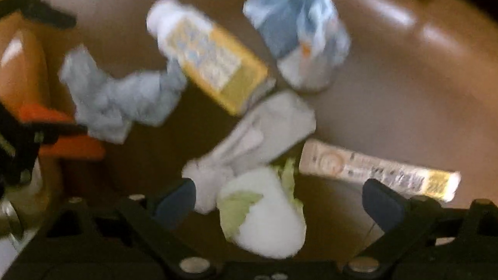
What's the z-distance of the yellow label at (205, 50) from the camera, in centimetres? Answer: I'd estimate 20.9 centimetres.
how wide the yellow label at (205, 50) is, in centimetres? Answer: roughly 4.5 centimetres
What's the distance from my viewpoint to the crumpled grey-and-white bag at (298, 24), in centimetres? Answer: That's 21.3 centimetres.
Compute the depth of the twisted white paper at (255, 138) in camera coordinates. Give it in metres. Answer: Its depth is about 0.228 metres.
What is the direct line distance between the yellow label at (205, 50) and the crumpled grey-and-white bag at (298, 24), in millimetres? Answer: Roughly 73 millimetres in a straight line.
